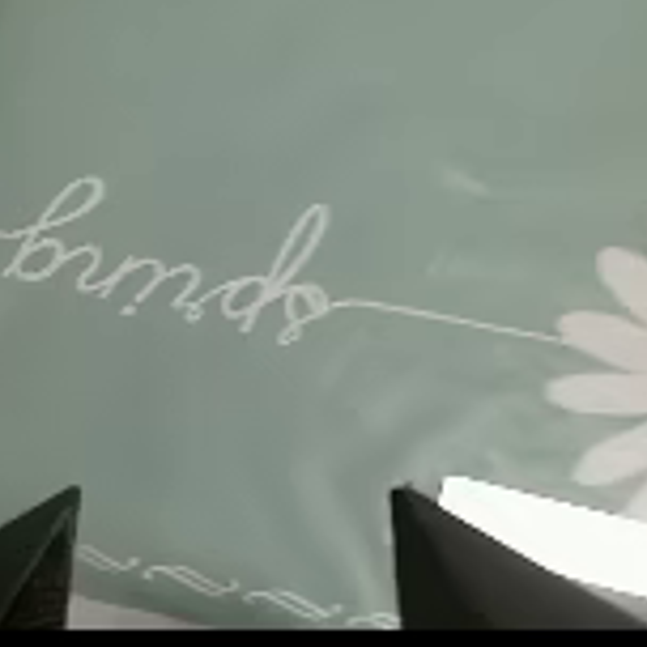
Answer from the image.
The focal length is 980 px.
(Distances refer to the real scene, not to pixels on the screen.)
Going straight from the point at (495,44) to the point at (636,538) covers 15 centimeters.
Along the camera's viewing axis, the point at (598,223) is 27 centimeters out.
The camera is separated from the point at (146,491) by 31 centimeters.
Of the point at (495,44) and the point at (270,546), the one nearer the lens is the point at (495,44).
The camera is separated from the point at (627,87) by 26 centimeters.
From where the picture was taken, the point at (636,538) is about 30 centimeters away.
